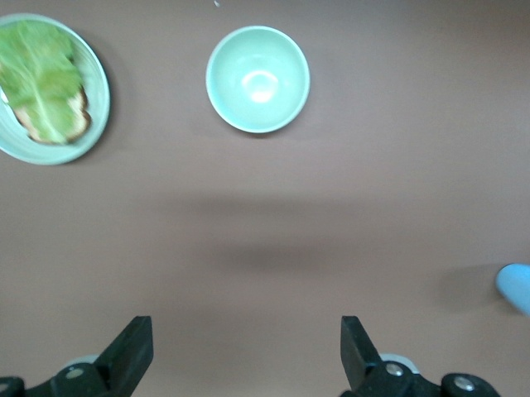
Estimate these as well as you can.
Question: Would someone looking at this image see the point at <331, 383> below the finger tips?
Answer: Yes.

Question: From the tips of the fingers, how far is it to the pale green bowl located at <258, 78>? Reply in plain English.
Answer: 15.0 inches in a straight line.

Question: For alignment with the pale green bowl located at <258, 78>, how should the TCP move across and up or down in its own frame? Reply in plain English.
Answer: It's 0.1 inches to the left and 8.4 inches up in the gripper's frame.

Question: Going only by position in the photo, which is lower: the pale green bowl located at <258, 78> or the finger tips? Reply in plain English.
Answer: The finger tips are lower in the photo.

